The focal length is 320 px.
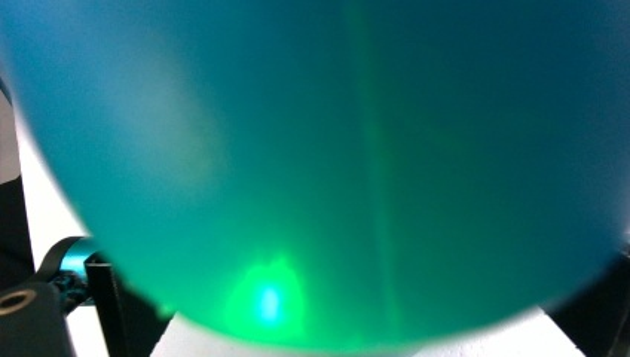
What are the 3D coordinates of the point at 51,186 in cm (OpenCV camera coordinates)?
(-18.1, 0.5, 22.1)

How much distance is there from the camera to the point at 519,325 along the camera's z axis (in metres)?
0.137

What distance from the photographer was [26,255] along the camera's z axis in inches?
12.22

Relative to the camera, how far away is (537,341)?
133 mm

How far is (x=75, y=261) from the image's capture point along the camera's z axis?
0.071m

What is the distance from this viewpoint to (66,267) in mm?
70

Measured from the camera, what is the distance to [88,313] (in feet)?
0.560

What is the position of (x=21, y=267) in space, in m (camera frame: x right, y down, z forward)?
(-0.276, 0.083, 0.303)

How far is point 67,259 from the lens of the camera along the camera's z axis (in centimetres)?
7.1

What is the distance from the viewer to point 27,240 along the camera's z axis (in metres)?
0.319

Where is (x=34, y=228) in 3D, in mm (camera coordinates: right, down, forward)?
(-179, 32, 205)

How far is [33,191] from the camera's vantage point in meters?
0.221
